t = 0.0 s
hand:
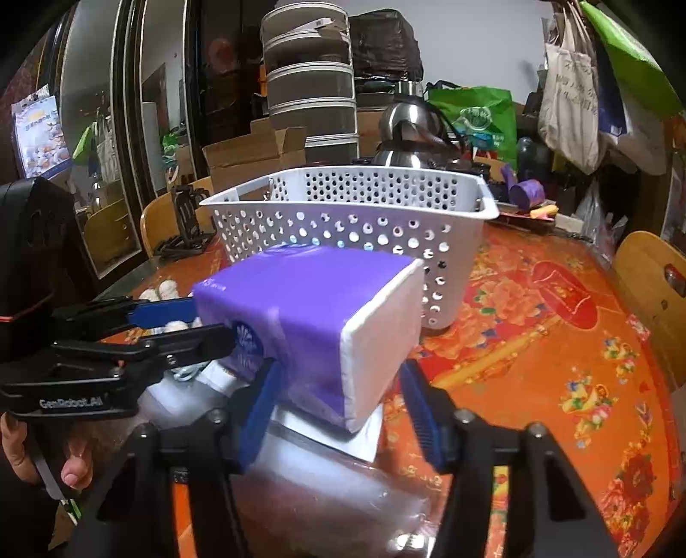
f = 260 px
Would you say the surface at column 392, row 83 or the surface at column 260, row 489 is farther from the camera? surface at column 392, row 83
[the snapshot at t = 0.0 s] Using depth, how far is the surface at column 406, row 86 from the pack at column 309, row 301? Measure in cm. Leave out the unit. 47.4
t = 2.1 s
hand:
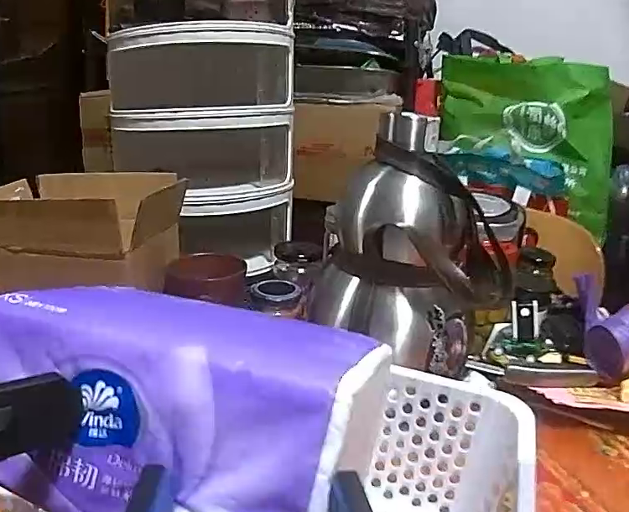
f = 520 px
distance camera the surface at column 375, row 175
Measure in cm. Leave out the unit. 44.2
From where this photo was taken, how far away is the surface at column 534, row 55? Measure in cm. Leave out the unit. 119.6
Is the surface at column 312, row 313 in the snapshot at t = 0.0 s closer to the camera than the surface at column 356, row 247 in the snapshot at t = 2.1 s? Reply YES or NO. YES
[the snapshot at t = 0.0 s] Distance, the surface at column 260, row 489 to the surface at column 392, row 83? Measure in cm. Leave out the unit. 113.3
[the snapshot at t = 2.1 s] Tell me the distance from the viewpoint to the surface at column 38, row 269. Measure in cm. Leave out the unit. 49.0
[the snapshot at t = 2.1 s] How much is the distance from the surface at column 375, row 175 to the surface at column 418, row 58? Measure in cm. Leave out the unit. 63.9
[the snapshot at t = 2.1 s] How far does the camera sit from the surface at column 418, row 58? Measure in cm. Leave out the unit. 96.7
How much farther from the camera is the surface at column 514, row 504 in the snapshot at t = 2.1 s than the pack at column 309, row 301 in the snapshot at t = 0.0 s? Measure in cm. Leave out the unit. 10.4
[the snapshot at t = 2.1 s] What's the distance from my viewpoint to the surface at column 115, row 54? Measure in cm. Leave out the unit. 56.4
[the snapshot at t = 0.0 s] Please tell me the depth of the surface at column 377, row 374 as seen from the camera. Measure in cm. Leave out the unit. 12.6
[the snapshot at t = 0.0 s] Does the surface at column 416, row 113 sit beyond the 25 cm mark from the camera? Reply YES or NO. YES
